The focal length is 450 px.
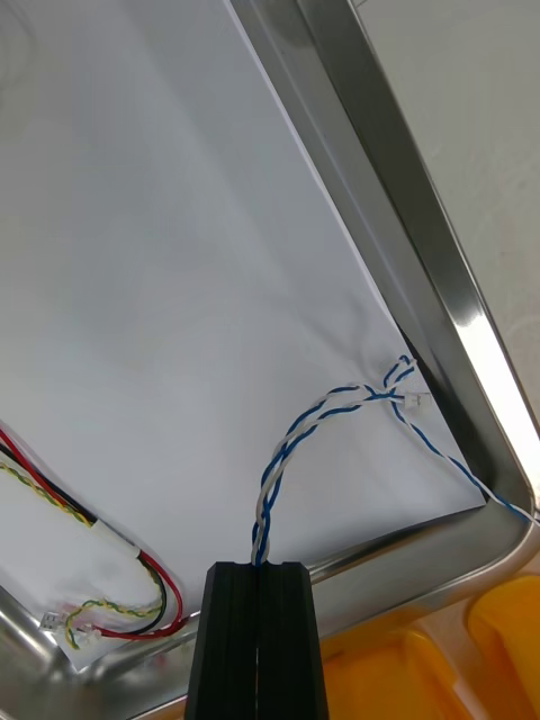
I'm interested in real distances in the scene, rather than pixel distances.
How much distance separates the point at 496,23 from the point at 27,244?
160 millimetres

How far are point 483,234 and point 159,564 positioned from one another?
187 mm

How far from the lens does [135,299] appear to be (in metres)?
0.154

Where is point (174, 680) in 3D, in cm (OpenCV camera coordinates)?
(-3.8, 14.3, 19.6)

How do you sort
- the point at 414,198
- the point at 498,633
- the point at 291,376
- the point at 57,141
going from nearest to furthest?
the point at 414,198
the point at 57,141
the point at 291,376
the point at 498,633

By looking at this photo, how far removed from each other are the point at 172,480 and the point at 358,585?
0.089 meters

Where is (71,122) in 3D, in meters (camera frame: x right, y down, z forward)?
(-0.058, -0.073, 0.134)

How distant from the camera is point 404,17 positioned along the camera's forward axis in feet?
0.420

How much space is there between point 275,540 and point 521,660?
0.114 meters

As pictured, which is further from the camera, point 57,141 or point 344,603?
point 344,603

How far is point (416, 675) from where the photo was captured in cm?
20.1

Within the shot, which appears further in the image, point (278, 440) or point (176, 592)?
point (176, 592)

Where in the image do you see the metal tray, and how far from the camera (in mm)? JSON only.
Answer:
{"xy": [396, 230], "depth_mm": 123}

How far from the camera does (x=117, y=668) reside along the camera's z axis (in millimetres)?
213

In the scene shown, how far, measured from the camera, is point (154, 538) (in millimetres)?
192

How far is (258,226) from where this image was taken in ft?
0.477

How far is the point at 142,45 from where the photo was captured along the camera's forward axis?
12.7cm

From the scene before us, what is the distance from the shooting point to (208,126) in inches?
5.30
